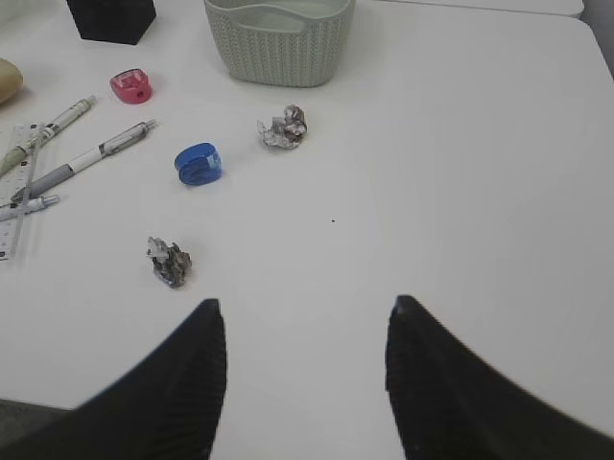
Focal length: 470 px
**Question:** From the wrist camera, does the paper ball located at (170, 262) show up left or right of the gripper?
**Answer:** left

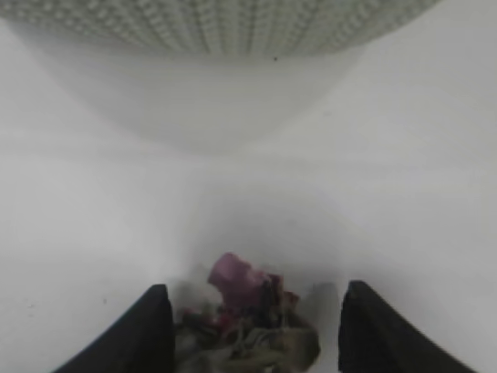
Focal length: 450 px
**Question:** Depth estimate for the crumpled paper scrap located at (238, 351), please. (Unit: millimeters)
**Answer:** 114 mm

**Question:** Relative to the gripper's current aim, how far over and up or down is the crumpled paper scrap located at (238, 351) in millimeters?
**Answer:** left by 4 mm and down by 8 mm

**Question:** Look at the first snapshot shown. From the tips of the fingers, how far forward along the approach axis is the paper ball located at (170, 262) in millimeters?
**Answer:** 223 mm

